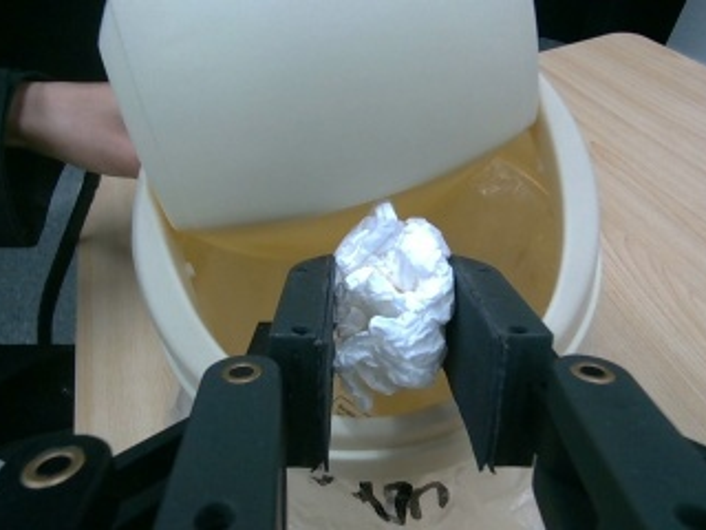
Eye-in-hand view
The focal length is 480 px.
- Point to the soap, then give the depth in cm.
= no soap in view
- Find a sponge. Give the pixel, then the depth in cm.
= can't see any sponge
- How far does the camera sit from the tilted lid @ column 325, row 100 (cm)? Just the number.
= 9.7
